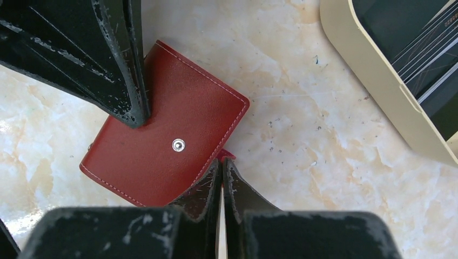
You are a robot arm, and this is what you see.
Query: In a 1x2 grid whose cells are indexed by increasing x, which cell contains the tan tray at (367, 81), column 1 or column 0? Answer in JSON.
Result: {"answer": "column 1"}
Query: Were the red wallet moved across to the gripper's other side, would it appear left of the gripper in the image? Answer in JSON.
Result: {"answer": "no"}
